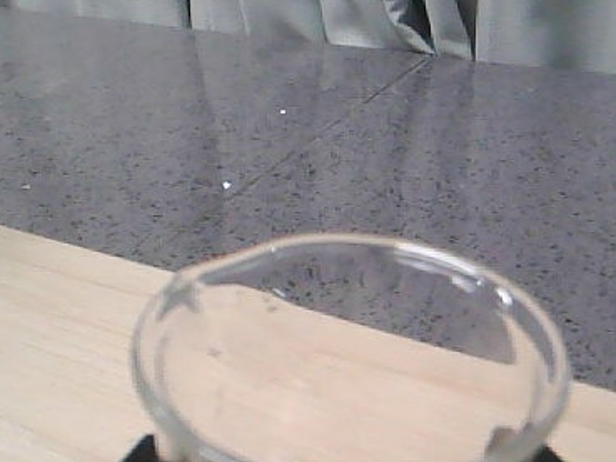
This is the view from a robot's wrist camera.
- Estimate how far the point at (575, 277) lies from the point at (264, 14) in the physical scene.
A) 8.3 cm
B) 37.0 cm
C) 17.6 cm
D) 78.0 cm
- B)
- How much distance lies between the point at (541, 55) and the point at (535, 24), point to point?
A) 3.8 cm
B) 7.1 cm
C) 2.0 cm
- C)
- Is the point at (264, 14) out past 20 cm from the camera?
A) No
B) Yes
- B)
